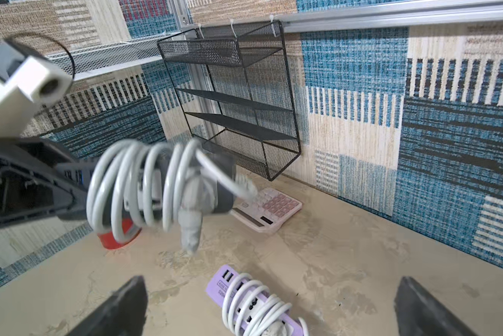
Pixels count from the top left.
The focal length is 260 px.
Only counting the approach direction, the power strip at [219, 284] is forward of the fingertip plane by 20.9cm.
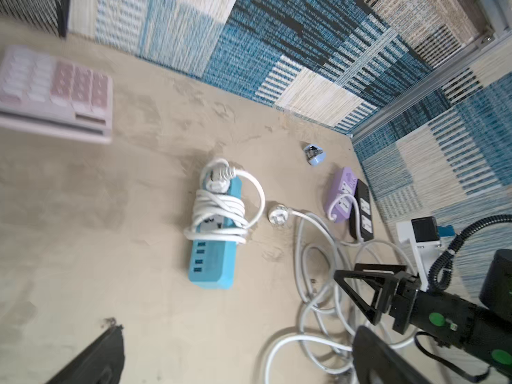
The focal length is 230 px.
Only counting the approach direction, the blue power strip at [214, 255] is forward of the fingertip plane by 16.8cm.
